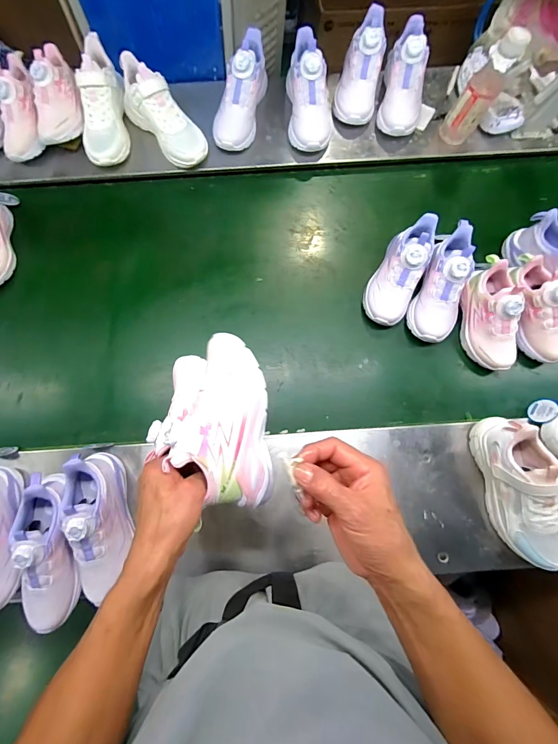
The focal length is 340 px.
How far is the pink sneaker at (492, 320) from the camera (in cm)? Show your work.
Edges: (498, 258), (483, 368)
Physical size across the line of sight ~ 20.3 cm
Apparent size = sqrt((498 - 483)**2 + (368 - 258)**2) = 111 px
Depth = focal length * physical size / apparent size = 340 * 20.3 / 111 = 62.2 cm
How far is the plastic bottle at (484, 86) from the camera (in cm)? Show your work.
Edges: (524, 27), (446, 143)
Physical size across the line of sight ~ 26.7 cm
Apparent size = sqrt((524 - 446)**2 + (143 - 27)**2) = 140 px
Depth = focal length * physical size / apparent size = 340 * 26.7 / 140 = 64.8 cm
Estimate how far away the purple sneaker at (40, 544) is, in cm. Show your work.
Edges: (32, 475), (55, 630)
Physical size across the line of sight ~ 23.4 cm
Apparent size = sqrt((55 - 32)**2 + (630 - 475)**2) = 157 px
Depth = focal length * physical size / apparent size = 340 * 23.4 / 157 = 50.7 cm
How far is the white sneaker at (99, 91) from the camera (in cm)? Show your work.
Edges: (92, 31), (110, 167)
Physical size across the line of sight ~ 27.6 cm
Apparent size = sqrt((110 - 92)**2 + (167 - 31)**2) = 137 px
Depth = focal length * physical size / apparent size = 340 * 27.6 / 137 = 68.5 cm
